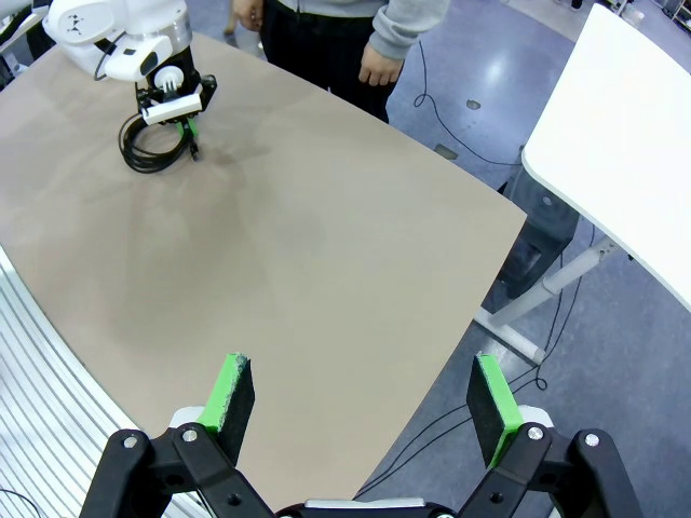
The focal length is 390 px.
Seen from the camera, which is farther off, pixel 66,427 or the coil at pixel 152,149? Answer in a sentence.

My answer is the coil at pixel 152,149.

At what distance from the camera does pixel 353,223 appear? (Unit: cm) Answer in a sentence.

Its depth is about 55.7 cm.

For this image, determine the depth of pixel 121,379. (Unit: cm) Tell me briefly.

44.4 cm, roughly.

Estimate how far the coil at pixel 152,149 lies from pixel 121,379 in the physical scene. (Unit: cm) Answer in a sentence.

I'd say 37.8 cm.

